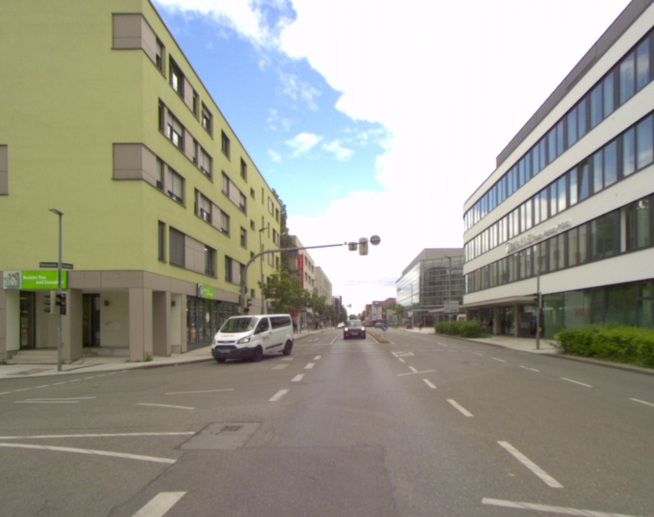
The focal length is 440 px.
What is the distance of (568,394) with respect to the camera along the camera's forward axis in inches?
353

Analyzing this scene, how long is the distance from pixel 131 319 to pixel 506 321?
3603 centimetres

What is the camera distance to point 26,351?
2072 cm

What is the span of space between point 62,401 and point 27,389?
374cm

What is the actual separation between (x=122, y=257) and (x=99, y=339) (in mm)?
7029

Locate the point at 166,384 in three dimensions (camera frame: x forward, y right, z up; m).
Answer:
(12.49, -4.56, -3.66)

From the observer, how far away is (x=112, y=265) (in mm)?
19637

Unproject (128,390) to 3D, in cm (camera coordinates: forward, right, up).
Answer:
(1153, -523, -353)

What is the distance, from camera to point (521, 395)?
8.91 meters

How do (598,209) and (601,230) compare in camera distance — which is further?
(601,230)

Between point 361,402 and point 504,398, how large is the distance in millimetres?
2891

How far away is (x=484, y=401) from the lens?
26.8 feet

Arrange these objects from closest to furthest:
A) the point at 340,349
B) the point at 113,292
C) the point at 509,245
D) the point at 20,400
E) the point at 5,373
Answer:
1. the point at 20,400
2. the point at 5,373
3. the point at 113,292
4. the point at 340,349
5. the point at 509,245

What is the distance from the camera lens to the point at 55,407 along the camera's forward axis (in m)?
9.37

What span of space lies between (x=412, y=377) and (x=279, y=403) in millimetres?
4613

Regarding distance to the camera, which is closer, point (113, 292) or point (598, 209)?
point (113, 292)

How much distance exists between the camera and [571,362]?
1691cm

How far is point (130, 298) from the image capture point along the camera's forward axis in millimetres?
19375

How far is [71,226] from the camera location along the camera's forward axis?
1996 centimetres

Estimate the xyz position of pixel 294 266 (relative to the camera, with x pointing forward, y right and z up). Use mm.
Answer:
(70344, -4804, -1531)

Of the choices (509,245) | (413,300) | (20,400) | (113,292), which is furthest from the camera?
(413,300)

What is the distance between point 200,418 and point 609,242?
2634 centimetres
